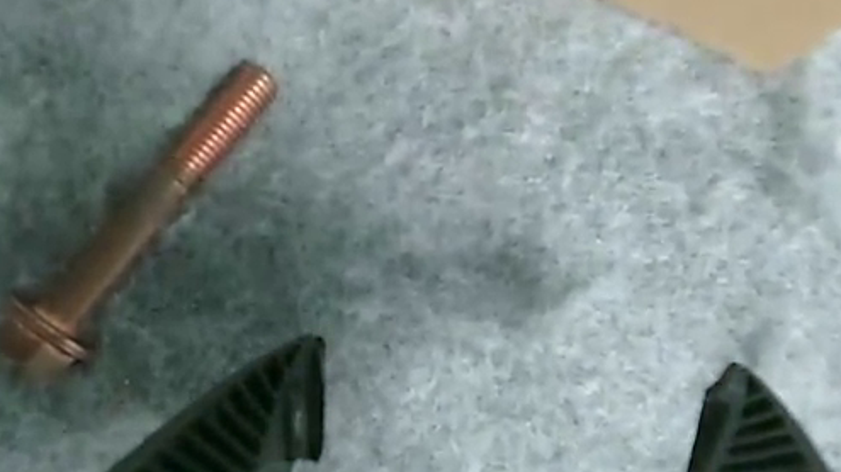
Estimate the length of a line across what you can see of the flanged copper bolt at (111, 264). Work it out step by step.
Physical span ≈ 7.2 cm
Edges: (16, 363), (274, 97)
Span in pixels = √((274 - 16)² + (363 - 97)²) = 371 px
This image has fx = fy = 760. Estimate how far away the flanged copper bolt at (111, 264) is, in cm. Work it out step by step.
Depth = focal length × physical span / span in pixels = 760 × 7.2 / 371 = 14.7 cm
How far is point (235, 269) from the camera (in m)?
0.156
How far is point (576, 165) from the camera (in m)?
0.165
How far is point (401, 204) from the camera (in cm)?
16.1
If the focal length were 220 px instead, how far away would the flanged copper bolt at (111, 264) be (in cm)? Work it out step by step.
Depth = focal length × physical span / span in pixels = 220 × 7.2 / 371 = 4.3 cm
